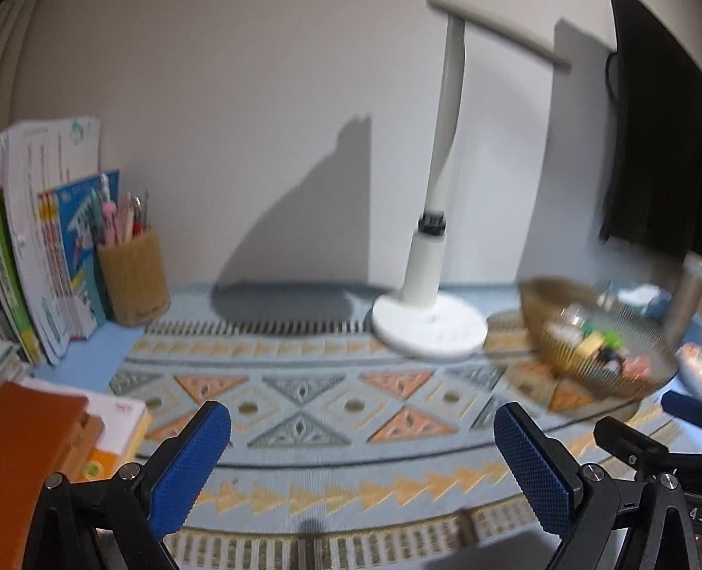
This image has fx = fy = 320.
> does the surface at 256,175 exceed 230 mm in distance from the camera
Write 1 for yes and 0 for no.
1
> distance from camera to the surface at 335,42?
341 mm
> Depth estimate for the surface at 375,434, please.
250 mm
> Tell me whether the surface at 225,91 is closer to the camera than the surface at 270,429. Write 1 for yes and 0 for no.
0
